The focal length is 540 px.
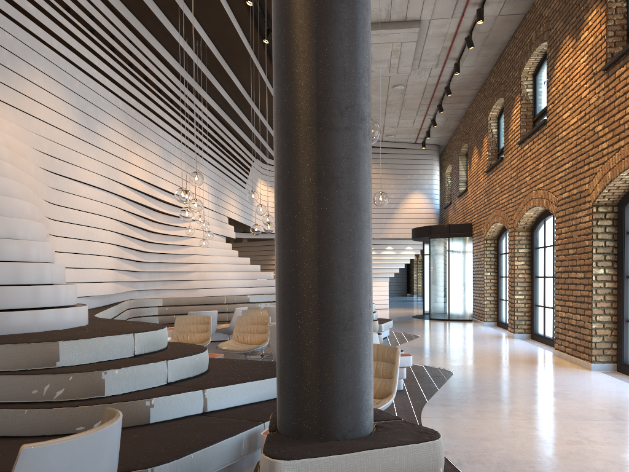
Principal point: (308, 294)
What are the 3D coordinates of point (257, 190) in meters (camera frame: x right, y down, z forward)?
(-1.68, -3.40, 17.74)

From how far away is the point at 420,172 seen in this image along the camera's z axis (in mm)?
19899

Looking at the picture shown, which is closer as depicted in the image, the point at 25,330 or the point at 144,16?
the point at 25,330

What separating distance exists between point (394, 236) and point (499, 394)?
1436 centimetres

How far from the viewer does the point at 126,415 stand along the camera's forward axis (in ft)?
10.9

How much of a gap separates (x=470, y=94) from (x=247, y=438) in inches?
537

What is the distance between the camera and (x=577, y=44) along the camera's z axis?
768cm

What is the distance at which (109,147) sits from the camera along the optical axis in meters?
7.54

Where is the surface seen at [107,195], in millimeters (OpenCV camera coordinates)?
(-2789, -1384, 7538)

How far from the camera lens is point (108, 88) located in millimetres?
7602

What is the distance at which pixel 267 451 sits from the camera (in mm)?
1821

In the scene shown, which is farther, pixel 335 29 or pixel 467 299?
pixel 467 299

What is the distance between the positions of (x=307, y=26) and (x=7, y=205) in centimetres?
350

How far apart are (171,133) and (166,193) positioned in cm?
115

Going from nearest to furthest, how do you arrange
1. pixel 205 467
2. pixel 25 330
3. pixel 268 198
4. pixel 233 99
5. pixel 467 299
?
1. pixel 205 467
2. pixel 25 330
3. pixel 233 99
4. pixel 467 299
5. pixel 268 198

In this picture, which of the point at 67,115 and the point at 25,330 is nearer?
the point at 25,330

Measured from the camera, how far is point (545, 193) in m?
9.06

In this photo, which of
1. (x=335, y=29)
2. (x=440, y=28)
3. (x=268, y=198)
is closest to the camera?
(x=335, y=29)

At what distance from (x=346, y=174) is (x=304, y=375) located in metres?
0.74

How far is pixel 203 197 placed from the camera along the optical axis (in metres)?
11.9

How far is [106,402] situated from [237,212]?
39.7 feet

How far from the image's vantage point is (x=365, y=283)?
199 centimetres

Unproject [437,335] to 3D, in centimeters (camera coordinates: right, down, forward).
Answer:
(283, 89, 1184)
